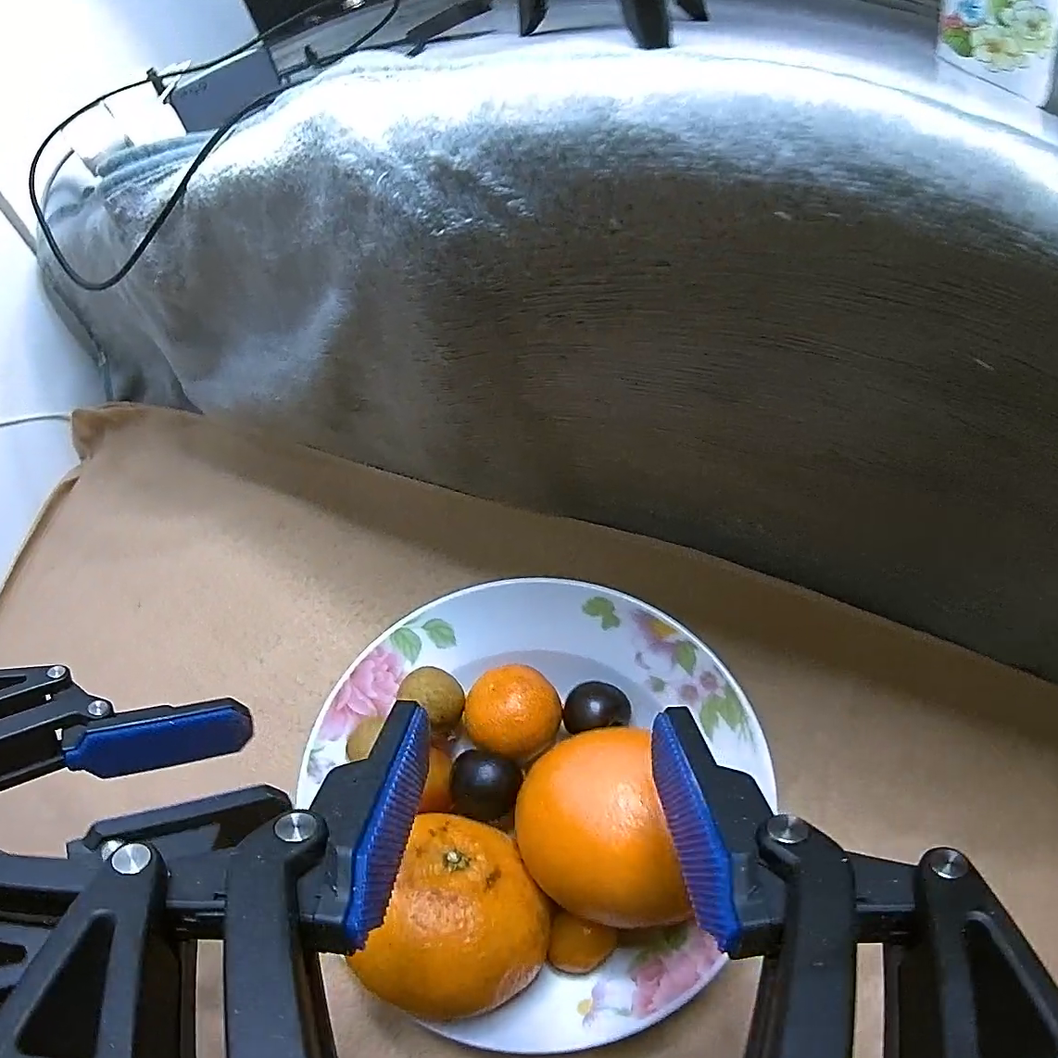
How wide does the hand have to open to take the small mandarin? Round it.
4 centimeters

how far is the tan mat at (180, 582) from the grey blanket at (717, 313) in real life
Round it.
34 centimeters

Which has the larger depth value, the tan mat or the white floral plate?
the tan mat

Tell me the distance from the viewpoint to the grey blanket. Round it.
12 centimeters

